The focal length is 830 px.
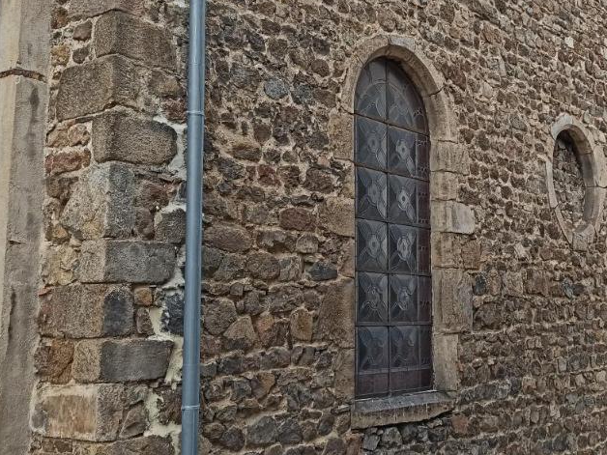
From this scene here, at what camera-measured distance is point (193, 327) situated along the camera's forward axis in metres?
3.70

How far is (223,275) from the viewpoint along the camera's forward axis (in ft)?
13.0

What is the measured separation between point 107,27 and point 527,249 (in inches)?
143

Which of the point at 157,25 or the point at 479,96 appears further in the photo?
the point at 479,96

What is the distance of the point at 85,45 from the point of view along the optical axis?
150 inches

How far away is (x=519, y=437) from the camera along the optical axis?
5800 millimetres

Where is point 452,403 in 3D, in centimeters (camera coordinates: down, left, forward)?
(110, -94, 522)

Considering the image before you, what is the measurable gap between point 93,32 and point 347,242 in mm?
1732

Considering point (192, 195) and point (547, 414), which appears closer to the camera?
point (192, 195)

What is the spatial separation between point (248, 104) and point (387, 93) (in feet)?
4.37

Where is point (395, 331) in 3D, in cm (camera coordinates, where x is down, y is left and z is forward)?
(63, -56, 508)

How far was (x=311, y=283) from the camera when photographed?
4.39 meters

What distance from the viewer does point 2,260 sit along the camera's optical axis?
3797 mm

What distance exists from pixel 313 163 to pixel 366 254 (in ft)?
2.40

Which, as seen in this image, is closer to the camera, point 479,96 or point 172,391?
point 172,391

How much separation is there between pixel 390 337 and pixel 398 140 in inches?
48.6

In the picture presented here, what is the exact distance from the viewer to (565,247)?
6601 millimetres

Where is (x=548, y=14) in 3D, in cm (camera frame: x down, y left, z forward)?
(-180, -206, 677)

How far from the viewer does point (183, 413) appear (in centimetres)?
365

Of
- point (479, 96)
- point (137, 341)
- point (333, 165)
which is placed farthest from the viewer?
point (479, 96)

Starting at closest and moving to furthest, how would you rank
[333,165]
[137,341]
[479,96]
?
[137,341], [333,165], [479,96]

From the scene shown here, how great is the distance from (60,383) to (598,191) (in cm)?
507

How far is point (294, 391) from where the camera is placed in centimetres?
425
